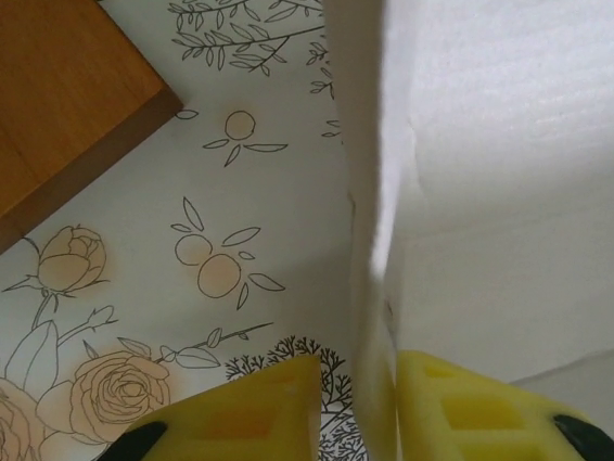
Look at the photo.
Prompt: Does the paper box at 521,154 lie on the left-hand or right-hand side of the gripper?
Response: Right.

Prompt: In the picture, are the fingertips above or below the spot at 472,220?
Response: Below.

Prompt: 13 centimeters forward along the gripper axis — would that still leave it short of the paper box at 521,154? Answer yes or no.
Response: No.

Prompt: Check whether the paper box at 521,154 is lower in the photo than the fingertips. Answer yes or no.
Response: No.

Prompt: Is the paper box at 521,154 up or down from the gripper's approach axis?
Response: Up.

